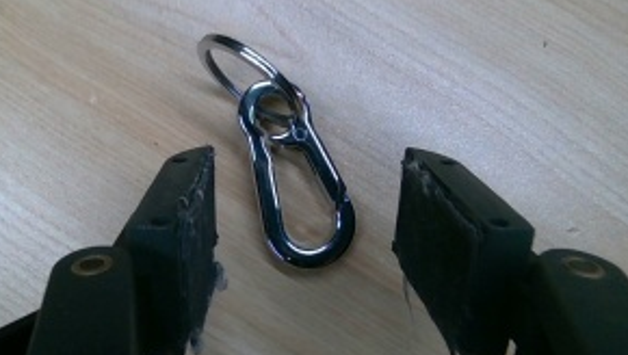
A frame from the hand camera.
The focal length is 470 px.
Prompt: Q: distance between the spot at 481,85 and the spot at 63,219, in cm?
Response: Straight line: 11.7 cm.

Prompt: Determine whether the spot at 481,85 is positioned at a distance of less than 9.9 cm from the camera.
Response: Nope

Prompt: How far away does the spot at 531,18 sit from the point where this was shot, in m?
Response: The spot at 531,18 sits about 0.137 m away.

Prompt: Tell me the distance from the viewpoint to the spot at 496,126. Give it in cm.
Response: Depth: 13.2 cm.

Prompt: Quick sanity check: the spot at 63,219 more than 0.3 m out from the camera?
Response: Nope

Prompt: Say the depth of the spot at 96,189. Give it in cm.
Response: Close to 11.7 cm.

